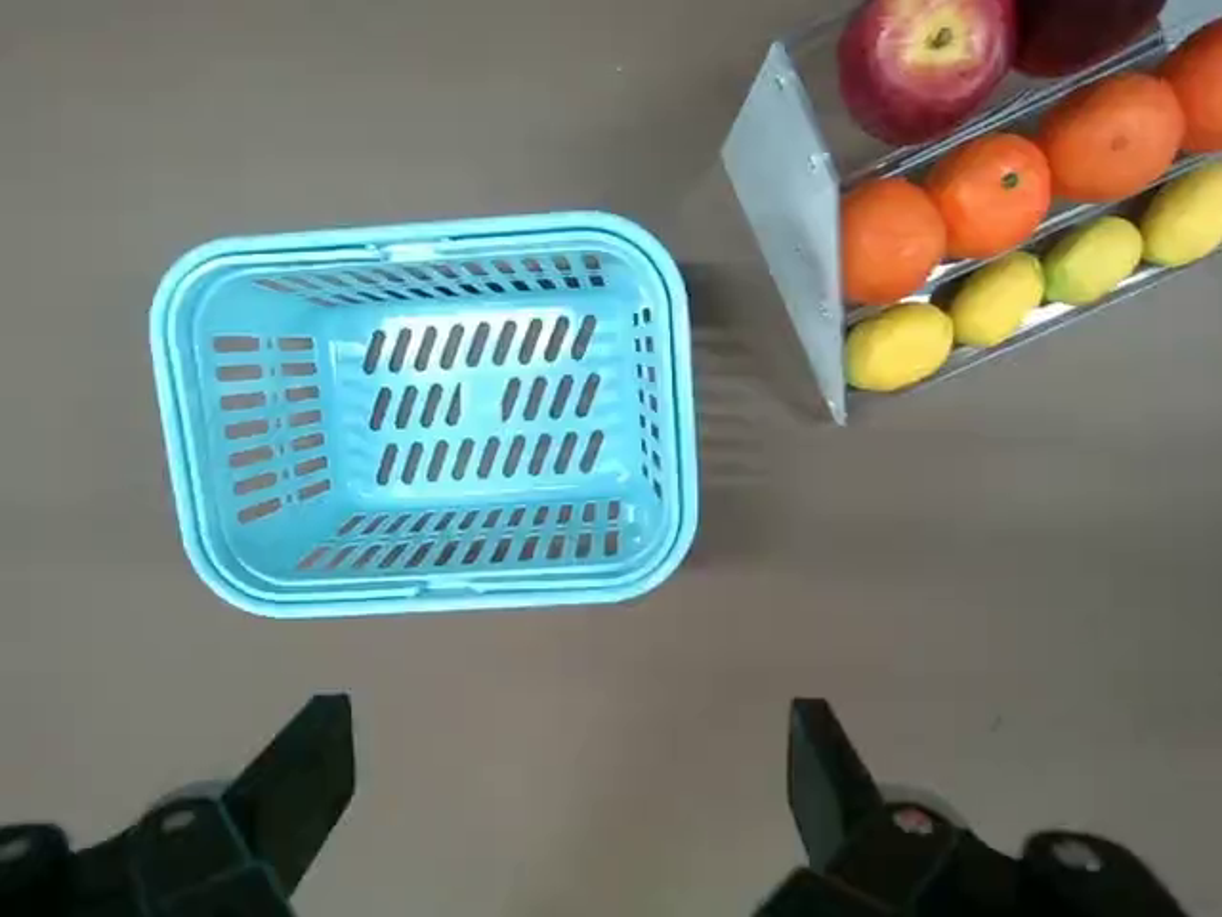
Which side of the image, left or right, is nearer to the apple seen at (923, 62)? right
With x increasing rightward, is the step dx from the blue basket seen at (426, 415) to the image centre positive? yes
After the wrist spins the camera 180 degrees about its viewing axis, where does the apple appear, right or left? left
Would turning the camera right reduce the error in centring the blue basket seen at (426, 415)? no
